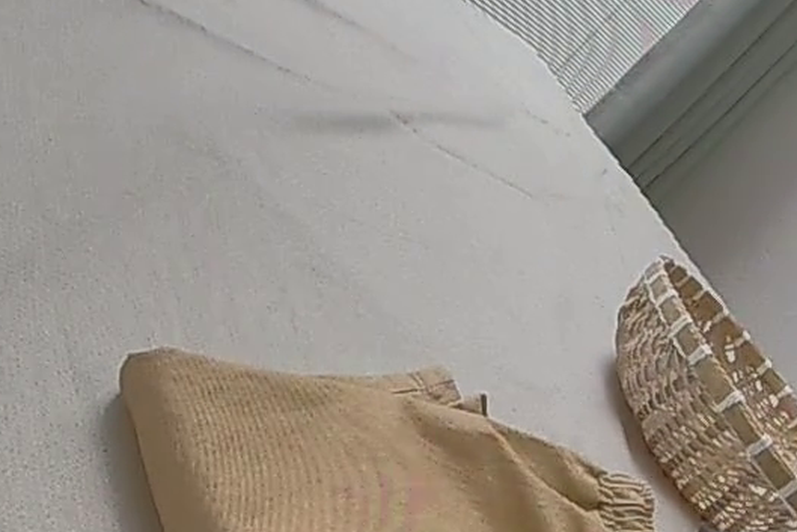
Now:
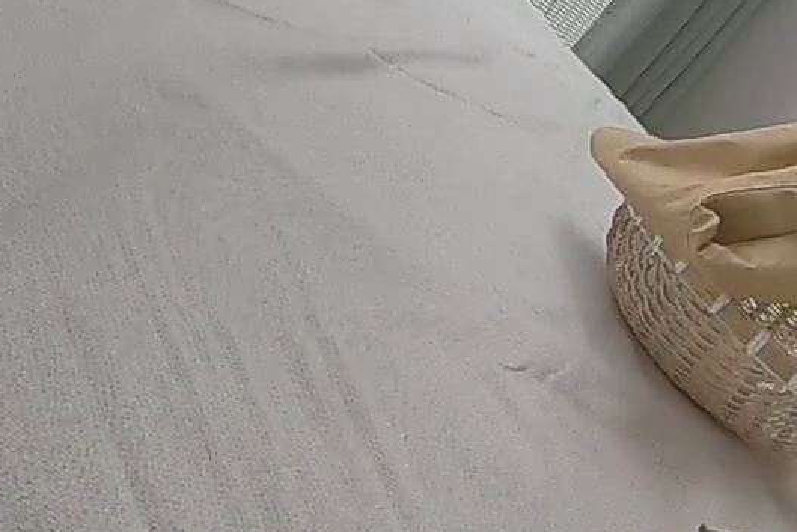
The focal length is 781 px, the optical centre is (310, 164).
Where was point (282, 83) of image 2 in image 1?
[300, 140]
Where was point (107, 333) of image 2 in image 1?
[113, 391]
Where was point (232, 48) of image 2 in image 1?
[254, 101]
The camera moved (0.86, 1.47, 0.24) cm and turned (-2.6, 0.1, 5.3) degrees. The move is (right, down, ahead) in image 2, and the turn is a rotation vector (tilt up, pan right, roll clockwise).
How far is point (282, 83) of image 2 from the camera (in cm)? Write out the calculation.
Same point in image 1: (300, 140)
Lens distortion: small
Corrected for the turn = (300, 140) rotated by (2.6, -0.1, -5.3) degrees = (295, 106)
Disparity in y = 106 − 83 = 23 px
Pixels from centre = 106 − 164 = -58 px
Depth = (focal length × move down − pixels from centre × move ahead) / disparity = (781 × 1.47 − (-58) × 0.24) / 23 = (1148.07 − (-13.92)) / 23 = 1161.99 / 23 = 50.5 cm
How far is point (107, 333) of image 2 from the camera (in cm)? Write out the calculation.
Same point in image 1: (113, 391)
Lens distortion: too large to triangulate
Estimated depth ≈ 27.0 cm
